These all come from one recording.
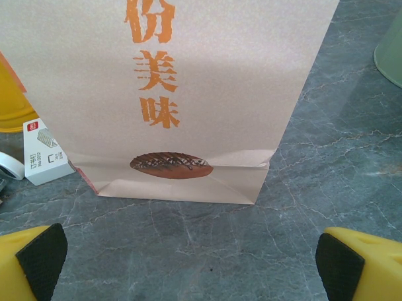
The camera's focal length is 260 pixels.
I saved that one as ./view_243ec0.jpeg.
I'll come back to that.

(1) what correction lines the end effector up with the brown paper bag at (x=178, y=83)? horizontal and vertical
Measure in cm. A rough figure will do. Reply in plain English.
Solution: The end effector points straight at the brown paper bag at (x=178, y=83) after shifting 0 centimeters left and 5 centimeters up.
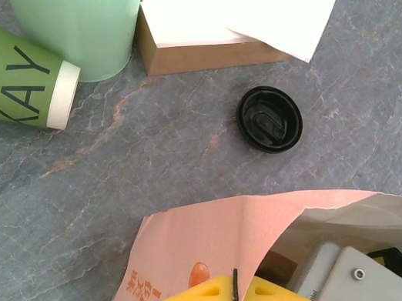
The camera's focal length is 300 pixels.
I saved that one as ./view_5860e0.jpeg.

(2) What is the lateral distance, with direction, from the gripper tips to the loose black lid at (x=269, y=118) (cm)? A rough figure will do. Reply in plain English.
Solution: Centering the tool tip on the loose black lid at (x=269, y=118) calls for a sideways translation of 4 centimeters right.
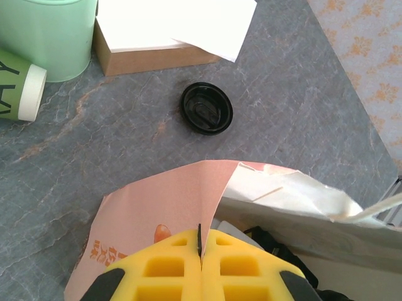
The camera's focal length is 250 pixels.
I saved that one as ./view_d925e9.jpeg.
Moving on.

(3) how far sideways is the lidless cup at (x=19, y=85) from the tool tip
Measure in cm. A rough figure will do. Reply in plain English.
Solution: The side-to-side move that centers the gripper on the lidless cup at (x=19, y=85) is 18 centimeters left.
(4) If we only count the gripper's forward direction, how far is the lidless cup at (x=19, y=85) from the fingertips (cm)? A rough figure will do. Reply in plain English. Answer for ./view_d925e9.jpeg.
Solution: Looking down the gripper's axis, the fingertips are behind the lidless cup at (x=19, y=85) by 17 centimeters.
